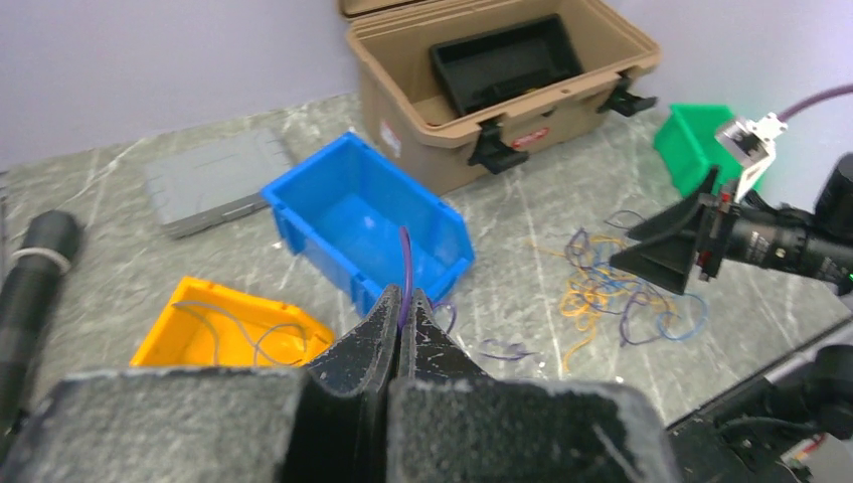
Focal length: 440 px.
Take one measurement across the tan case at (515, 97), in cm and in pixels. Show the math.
Physical span ~ 42.8 cm
Edges: (360, 97), (636, 97)
Apparent span = 636 - 360 = 276 px
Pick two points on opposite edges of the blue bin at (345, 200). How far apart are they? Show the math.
Physical span ~ 24.8 cm
Edges: (301, 163), (443, 296)
Apparent span = sqrt((443 - 301)**2 + (296 - 163)**2) = 195 px
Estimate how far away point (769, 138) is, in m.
0.383
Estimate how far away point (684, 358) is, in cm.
60.1
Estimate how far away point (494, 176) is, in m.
0.731
